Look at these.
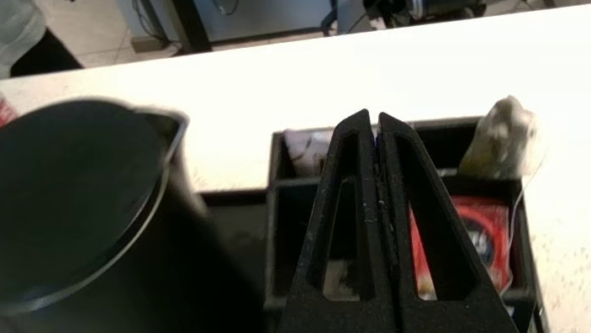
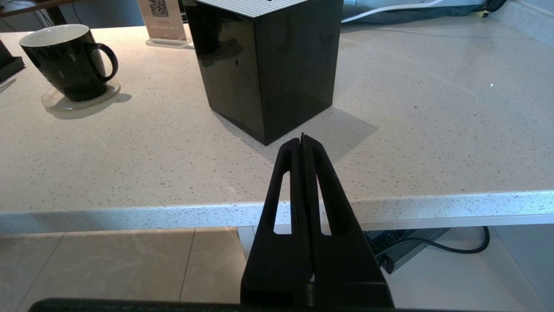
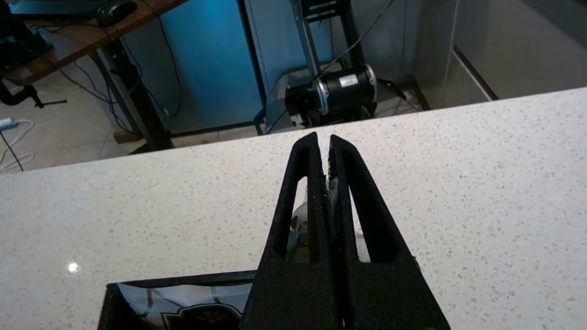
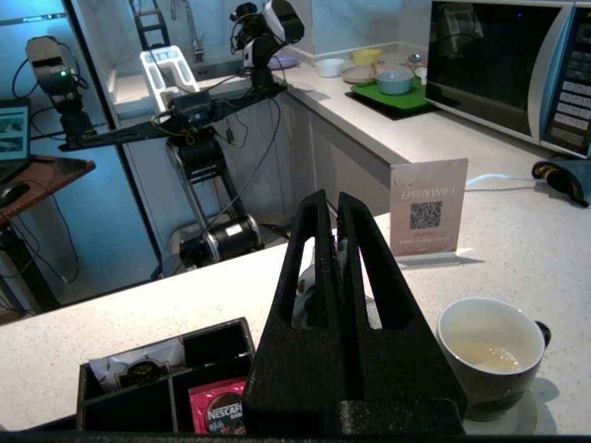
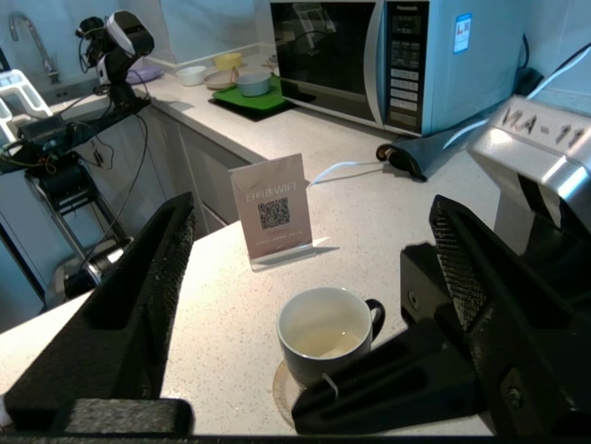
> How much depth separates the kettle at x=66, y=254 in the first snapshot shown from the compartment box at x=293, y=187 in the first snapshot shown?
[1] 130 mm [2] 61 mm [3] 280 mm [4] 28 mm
1
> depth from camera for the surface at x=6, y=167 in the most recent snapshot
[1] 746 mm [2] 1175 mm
2
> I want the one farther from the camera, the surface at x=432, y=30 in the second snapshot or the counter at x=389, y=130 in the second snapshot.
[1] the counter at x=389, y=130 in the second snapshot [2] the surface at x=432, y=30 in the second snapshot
2
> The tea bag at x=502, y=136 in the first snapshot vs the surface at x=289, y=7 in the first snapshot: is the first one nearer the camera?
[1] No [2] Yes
2
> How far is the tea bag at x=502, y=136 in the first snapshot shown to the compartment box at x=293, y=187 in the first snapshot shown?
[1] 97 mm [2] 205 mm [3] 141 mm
3
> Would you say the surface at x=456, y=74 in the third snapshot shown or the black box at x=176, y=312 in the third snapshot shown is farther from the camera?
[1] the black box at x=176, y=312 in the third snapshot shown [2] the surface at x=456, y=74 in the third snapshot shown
2
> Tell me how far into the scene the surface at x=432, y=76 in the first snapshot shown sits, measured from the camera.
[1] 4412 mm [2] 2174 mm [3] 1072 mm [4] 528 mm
4
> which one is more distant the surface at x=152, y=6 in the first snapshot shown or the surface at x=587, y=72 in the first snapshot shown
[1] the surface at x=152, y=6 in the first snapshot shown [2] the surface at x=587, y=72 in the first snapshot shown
1
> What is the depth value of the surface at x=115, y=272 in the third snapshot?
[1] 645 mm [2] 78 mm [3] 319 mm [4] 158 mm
3
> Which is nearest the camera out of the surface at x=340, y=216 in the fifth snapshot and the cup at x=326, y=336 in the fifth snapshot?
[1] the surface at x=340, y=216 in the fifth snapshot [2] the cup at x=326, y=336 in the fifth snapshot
2
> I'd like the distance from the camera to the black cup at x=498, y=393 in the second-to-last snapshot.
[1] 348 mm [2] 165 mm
1
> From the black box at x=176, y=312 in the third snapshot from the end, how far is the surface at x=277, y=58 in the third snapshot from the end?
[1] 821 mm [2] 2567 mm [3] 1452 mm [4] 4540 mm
3
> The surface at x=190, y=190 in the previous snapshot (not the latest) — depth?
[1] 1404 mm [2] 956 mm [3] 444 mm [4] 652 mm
1
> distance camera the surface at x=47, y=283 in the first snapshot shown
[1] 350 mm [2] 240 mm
2
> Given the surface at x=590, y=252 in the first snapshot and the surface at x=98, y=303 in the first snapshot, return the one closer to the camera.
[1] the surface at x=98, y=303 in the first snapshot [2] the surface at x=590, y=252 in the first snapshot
1
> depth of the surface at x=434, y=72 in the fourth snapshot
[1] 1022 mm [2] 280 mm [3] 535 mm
1
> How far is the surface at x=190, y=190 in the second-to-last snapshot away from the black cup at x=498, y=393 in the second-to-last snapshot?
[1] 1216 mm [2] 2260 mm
1
